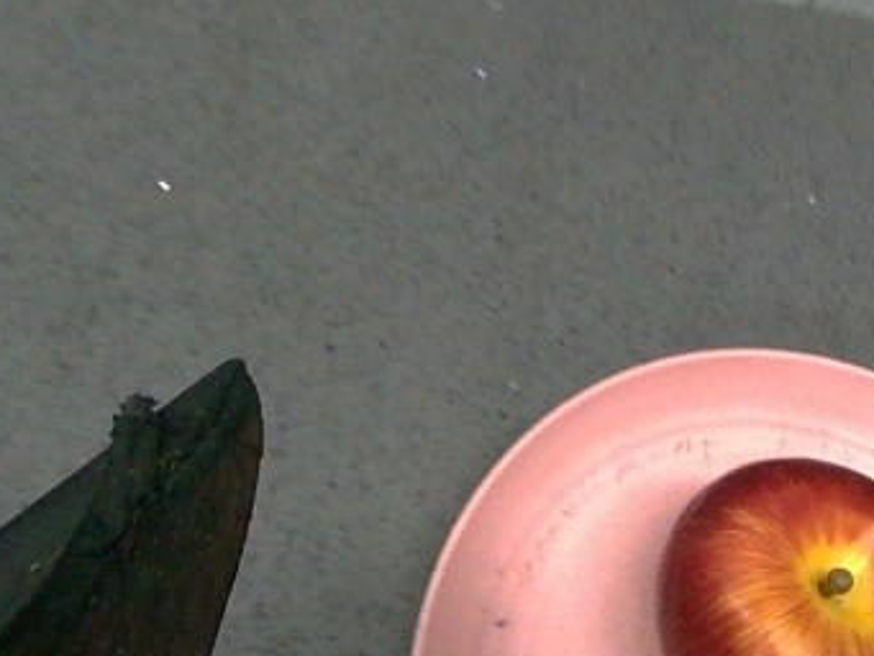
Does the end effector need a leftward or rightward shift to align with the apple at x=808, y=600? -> right
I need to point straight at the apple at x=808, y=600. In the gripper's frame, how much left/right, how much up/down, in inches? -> 1.8 to the right; 5.5 down
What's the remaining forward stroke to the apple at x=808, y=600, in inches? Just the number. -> 3.6
